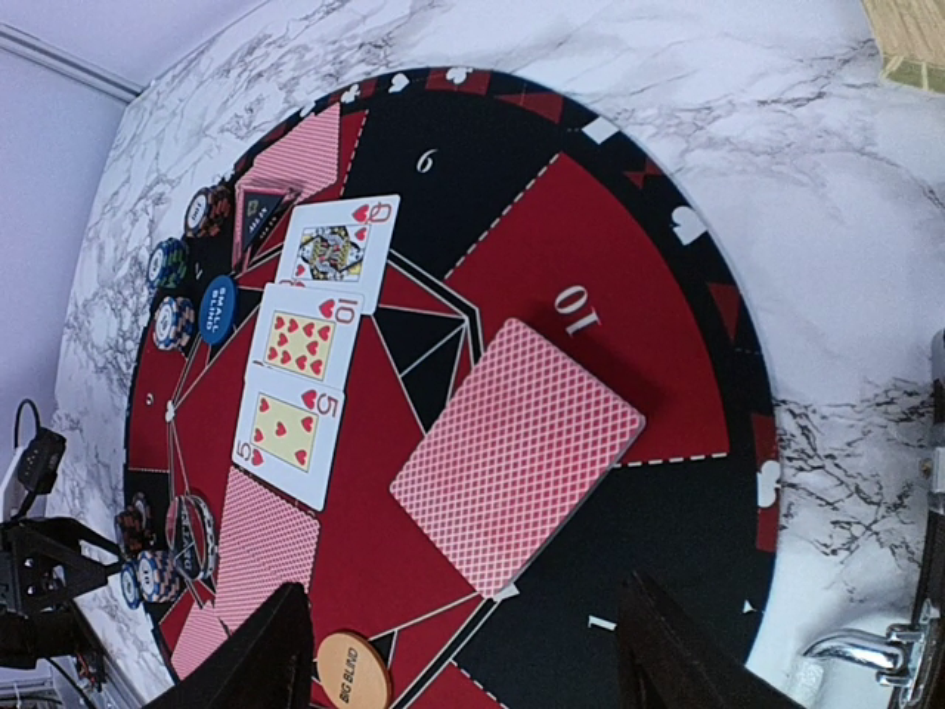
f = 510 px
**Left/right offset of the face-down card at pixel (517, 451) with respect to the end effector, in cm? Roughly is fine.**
2 cm right.

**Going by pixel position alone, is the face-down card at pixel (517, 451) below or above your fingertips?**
Above.

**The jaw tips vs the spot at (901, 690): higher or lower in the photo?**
Higher.

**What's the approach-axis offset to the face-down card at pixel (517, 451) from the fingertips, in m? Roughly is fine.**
Approx. 0.08 m.

